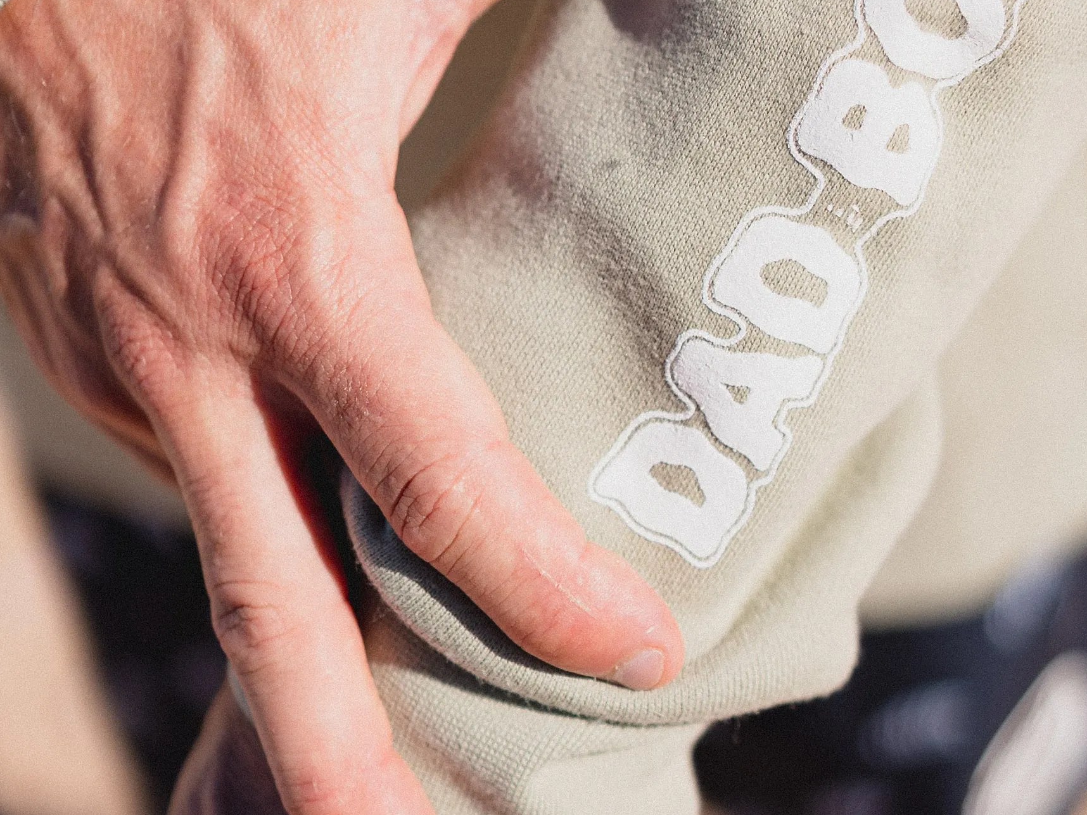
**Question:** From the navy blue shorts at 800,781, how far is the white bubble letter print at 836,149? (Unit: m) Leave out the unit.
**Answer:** 0.306

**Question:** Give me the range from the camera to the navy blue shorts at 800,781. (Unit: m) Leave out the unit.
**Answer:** 0.653

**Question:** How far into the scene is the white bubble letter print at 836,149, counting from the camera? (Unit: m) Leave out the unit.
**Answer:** 0.392

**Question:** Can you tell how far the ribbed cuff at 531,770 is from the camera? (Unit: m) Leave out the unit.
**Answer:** 0.414

